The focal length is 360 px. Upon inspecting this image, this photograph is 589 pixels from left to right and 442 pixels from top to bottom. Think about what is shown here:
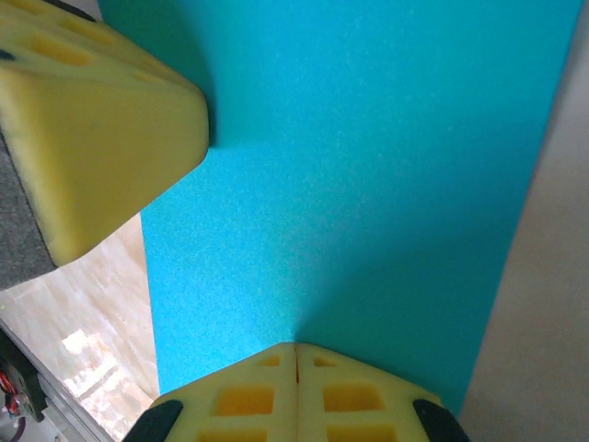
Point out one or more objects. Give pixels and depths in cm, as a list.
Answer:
- sheet (368, 184): 6.5 cm

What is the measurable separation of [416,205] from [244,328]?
6.2 centimetres

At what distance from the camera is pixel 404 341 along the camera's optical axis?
0.235 feet

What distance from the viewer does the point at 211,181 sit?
8.9 centimetres

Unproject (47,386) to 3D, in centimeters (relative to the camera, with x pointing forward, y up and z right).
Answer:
(30.0, -13.5, -20.7)

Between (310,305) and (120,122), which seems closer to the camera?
(120,122)

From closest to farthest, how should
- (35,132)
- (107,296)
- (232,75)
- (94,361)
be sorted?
1. (35,132)
2. (232,75)
3. (107,296)
4. (94,361)

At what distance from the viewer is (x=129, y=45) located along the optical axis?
8.2cm

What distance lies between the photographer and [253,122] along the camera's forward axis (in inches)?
2.96

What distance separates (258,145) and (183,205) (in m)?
0.033

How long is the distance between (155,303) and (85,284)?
6.3cm

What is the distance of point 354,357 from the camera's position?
8.1 cm

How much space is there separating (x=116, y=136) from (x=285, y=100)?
3.1 centimetres

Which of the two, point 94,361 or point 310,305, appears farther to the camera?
point 94,361

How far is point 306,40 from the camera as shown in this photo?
6.2cm

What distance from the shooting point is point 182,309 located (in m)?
0.118

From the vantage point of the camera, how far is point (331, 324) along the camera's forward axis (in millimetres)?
82

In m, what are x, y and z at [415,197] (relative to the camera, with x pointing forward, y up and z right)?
(0.061, 0.005, 0.020)
